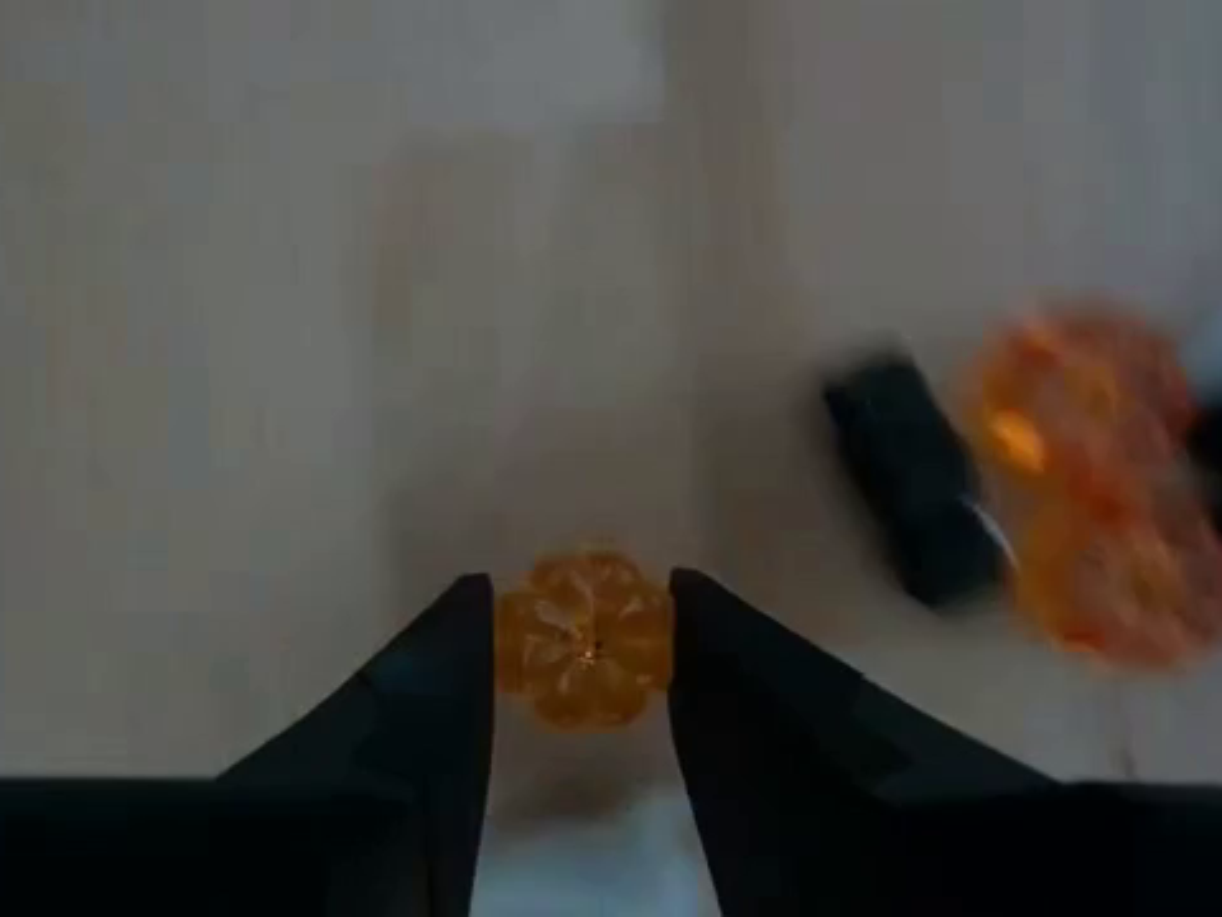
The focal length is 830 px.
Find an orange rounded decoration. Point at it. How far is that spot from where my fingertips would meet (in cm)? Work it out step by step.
Where the fingertips would meet: pixel (577, 602), depth ≈ 10.9 cm
Orange rounded decoration: pixel (586, 615), depth ≈ 9.5 cm
Forward = object depth - fingertip depth = 9.5 - 10.9 = -1.4 cm
Right of the fingertips ≈ 0.0 cm
Down from the fingertips ≈ -0.1 cm
Straight-line distance = √(forward² + right² + down²) = √((-1.4)² + 0.0² + (-0.1)²) = 1.4 cm
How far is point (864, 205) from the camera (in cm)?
11.2
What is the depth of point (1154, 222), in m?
0.108
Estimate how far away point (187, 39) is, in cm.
12.5
